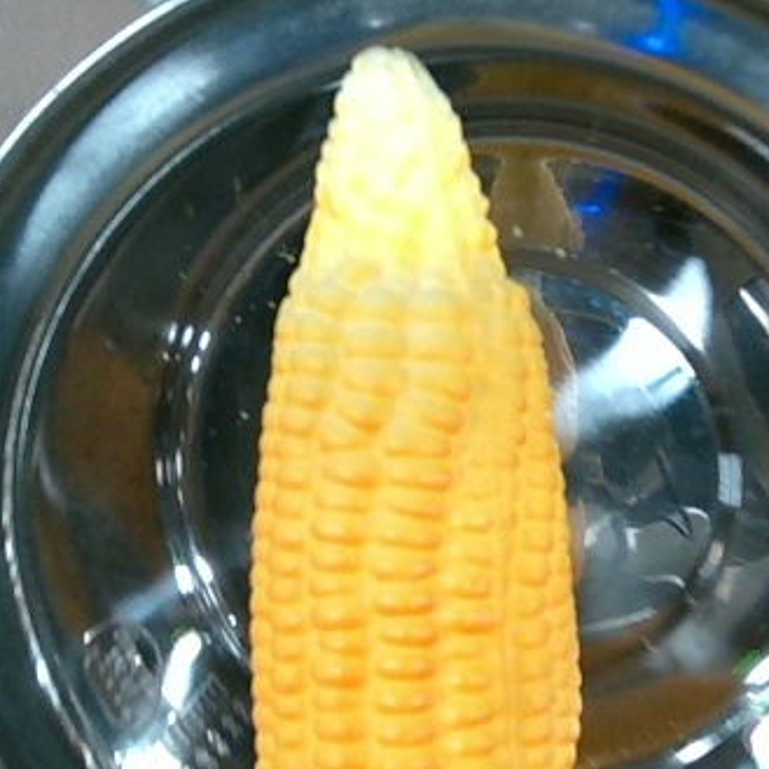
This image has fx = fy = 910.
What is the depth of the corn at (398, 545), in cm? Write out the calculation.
Physical size ~ 4.3 cm
Endpoints: (251, 545), (569, 545)
Size in pixels = 569 - 251 = 318 px
Depth = focal length * physical size / size in pixels = 910 * 4.3 / 318 = 12.3 cm
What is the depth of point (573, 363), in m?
0.238
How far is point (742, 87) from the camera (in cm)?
14.9
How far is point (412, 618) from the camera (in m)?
0.115
